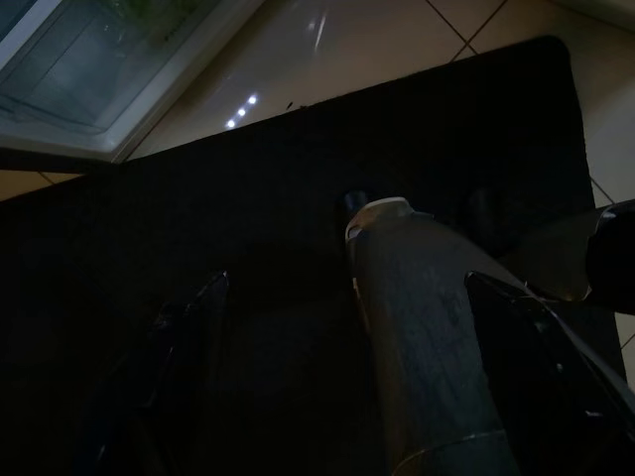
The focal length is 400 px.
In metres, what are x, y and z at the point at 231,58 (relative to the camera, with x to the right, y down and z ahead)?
(-0.130, -0.260, 0.562)

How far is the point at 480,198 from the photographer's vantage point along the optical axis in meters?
0.607

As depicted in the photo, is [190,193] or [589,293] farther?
[190,193]

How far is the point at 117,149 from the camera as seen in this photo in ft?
1.690

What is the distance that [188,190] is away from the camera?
589 millimetres

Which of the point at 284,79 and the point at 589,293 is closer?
the point at 589,293

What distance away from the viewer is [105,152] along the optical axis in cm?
49.0

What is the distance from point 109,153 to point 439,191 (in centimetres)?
46.0

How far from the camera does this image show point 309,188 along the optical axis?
1.966 feet

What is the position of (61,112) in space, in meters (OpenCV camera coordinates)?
(-0.269, -0.133, 0.404)

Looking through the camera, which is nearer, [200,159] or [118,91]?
[118,91]

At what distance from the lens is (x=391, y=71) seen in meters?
0.585

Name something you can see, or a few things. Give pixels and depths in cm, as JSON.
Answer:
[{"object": "grey bottle", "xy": [422, 338], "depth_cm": 12.7}, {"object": "dark mat", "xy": [298, 248], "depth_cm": 60.9}]

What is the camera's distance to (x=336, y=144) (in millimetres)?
591

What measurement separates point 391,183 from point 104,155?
39.2 cm

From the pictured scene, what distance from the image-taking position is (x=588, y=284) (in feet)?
1.173

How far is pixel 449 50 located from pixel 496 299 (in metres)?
0.590

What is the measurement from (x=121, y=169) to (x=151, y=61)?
0.613 ft
